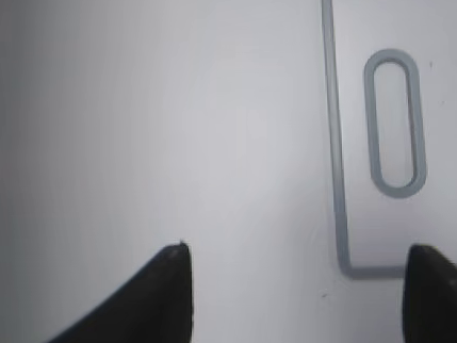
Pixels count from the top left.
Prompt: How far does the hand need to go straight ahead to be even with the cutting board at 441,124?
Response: About 26.6 centimetres

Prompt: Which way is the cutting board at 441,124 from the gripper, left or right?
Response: Right

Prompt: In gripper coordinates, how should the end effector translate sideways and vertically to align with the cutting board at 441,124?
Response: Right: 11.0 centimetres, down: 4.8 centimetres

